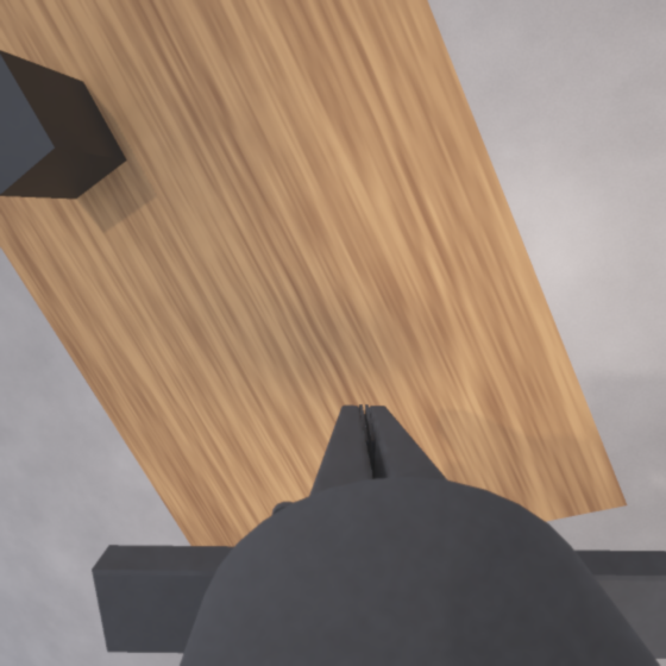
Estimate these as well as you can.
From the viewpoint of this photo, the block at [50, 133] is 0.164 m away.
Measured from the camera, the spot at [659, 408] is 0.176 m away.
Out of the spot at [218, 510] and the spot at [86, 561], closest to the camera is the spot at [218, 510].
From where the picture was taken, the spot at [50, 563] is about 0.326 m away.
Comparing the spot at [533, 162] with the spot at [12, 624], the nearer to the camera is the spot at [533, 162].
